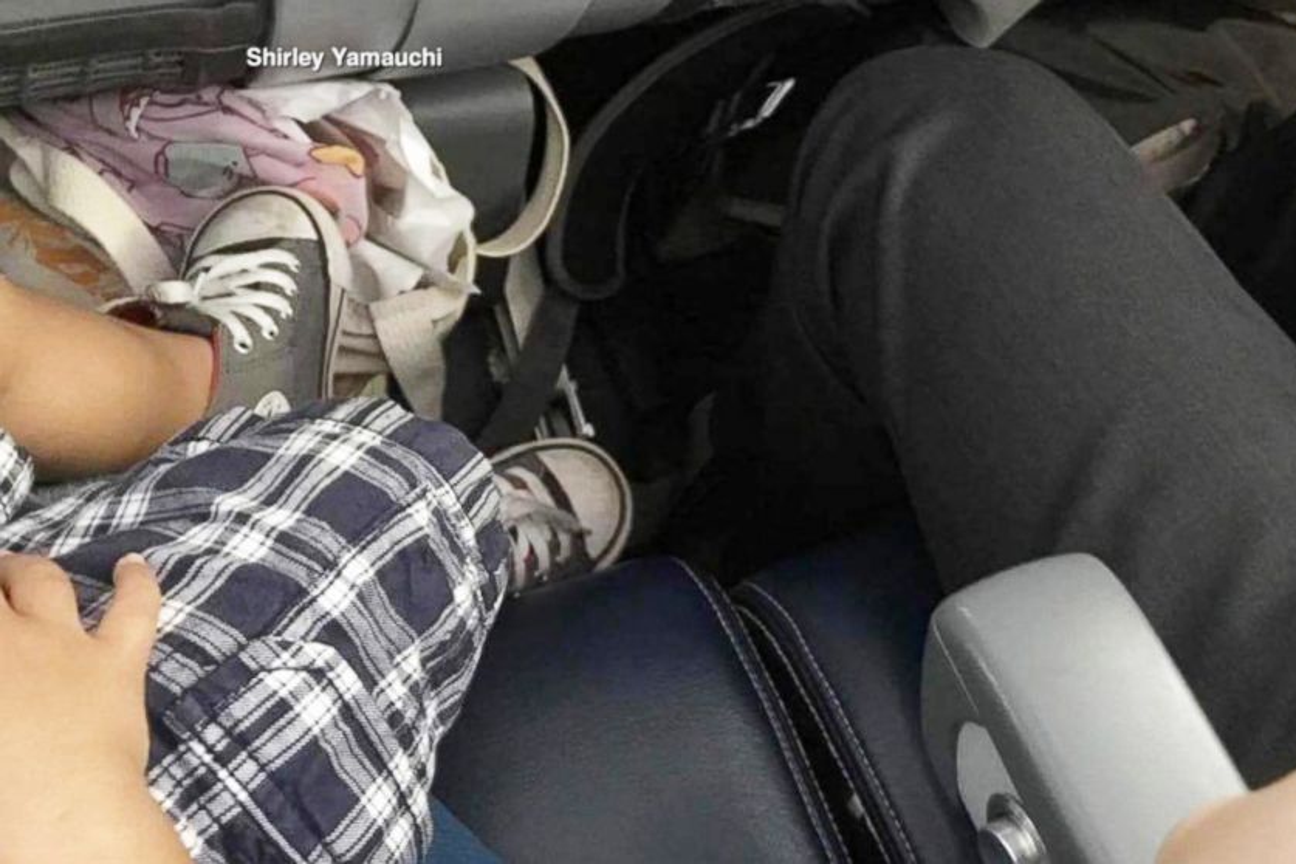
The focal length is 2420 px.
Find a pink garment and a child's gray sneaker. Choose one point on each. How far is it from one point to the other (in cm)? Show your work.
Pink garment: at (200, 155), depth ~ 156.2 cm
Child's gray sneaker: at (264, 298), depth ~ 158.0 cm
Difference in the image plane ~ 9.8 cm
Depth difference = 158.0 - 156.2 = 1.8 cm
Total distance = sqrt(difference in the image plane**2 + depth difference**2) = sqrt(9.8**2 + 1.8**2) = 10.0 cm
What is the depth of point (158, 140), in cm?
154.1
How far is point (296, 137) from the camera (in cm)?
157.3
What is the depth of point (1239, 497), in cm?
134.2
